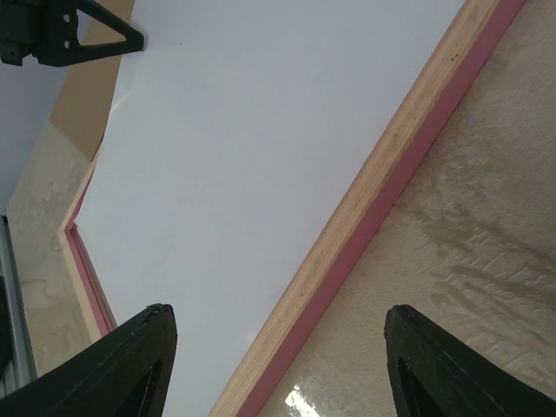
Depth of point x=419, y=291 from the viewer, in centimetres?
Depth: 15.3 centimetres.

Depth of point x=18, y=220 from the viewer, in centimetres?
Depth: 60.7 centimetres.

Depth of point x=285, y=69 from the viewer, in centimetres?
Depth: 24.0 centimetres.

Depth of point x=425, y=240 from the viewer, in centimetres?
Depth: 15.7 centimetres.

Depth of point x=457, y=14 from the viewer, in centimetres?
Depth: 15.9 centimetres.

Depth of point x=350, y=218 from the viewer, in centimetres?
Depth: 16.5 centimetres.

